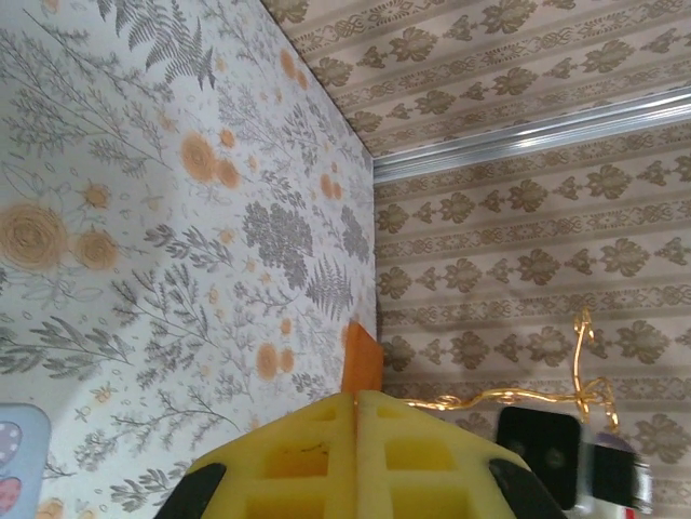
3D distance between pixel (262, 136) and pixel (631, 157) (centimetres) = 64.9
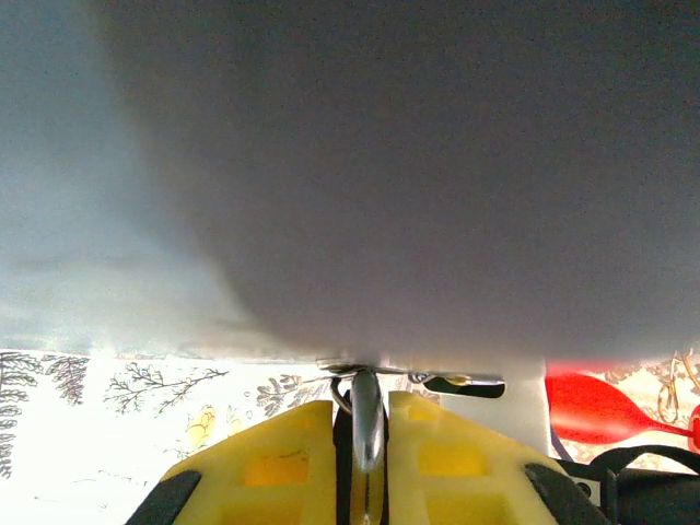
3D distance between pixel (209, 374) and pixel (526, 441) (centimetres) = 14.3
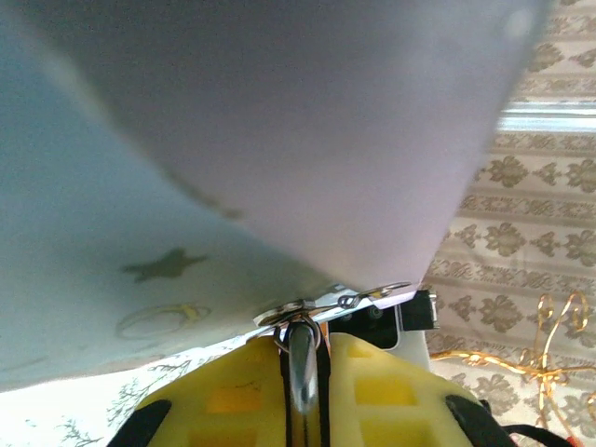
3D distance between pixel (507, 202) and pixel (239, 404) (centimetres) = 77.4
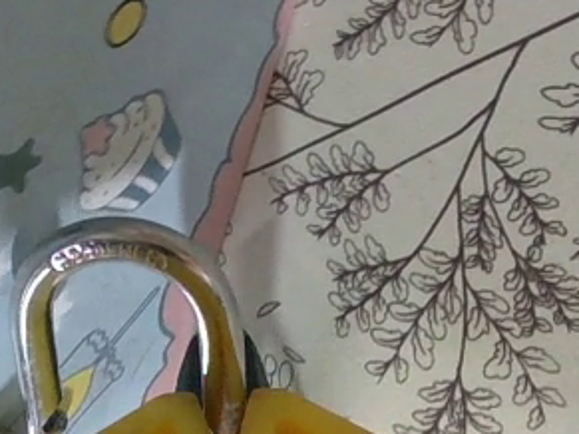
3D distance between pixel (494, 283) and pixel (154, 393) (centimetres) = 5.9
